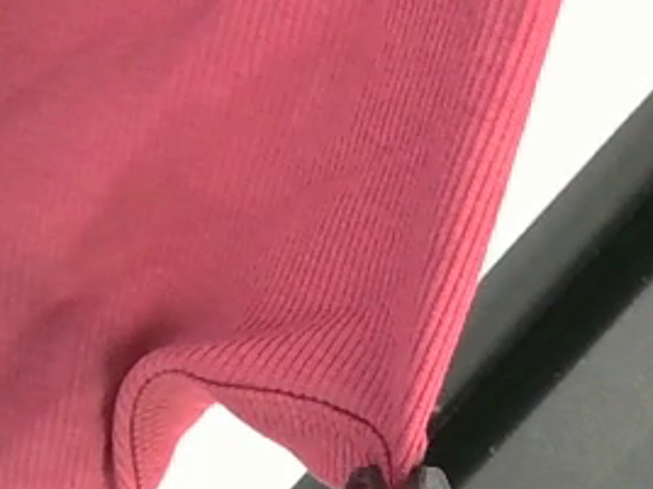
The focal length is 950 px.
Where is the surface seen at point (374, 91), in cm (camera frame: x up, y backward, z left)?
(2.5, -16.1, -0.8)

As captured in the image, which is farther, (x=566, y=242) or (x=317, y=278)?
(x=566, y=242)

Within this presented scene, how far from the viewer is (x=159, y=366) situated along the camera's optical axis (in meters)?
0.179

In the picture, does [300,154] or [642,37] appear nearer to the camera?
[300,154]

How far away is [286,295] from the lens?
168 millimetres

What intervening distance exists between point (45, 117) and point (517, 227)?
0.328 ft

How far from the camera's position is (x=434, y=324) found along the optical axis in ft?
0.449

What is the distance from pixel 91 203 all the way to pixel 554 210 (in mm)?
100

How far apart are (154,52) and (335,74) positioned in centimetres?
3.4

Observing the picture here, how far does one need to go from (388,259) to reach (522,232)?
0.233 feet

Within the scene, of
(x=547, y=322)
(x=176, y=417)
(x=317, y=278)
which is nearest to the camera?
(x=317, y=278)

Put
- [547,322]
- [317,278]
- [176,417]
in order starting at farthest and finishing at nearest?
[547,322], [176,417], [317,278]

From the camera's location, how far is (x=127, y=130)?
0.592 ft

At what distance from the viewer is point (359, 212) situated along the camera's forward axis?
0.160 m

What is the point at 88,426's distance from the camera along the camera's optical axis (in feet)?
0.615

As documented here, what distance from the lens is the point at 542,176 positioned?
0.208m

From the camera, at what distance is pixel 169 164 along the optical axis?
0.597ft

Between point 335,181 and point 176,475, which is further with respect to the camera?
point 176,475

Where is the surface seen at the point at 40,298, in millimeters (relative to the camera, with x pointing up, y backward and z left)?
(-10, -186, 54)

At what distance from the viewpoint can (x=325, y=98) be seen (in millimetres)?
170

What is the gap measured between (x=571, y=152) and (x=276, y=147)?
7.1 centimetres

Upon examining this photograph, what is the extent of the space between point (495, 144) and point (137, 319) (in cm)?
8.4

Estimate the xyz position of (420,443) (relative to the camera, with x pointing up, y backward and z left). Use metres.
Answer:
(-0.029, -0.137, -0.014)
